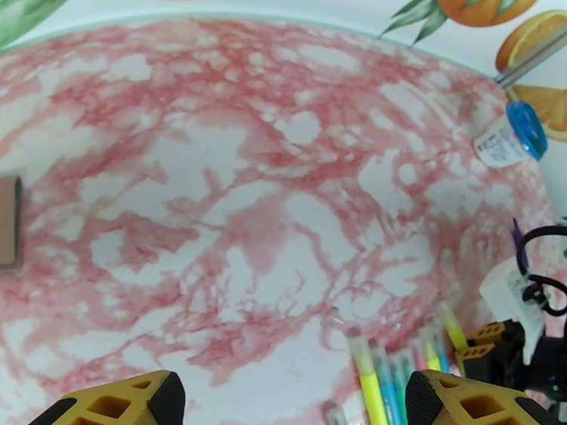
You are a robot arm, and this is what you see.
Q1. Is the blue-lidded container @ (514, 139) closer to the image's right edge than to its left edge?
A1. Yes.

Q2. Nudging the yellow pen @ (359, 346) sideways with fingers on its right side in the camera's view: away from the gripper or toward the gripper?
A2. Toward the gripper.

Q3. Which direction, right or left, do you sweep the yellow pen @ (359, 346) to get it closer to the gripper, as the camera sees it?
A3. Left.

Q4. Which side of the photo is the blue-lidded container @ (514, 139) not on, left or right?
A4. Left.

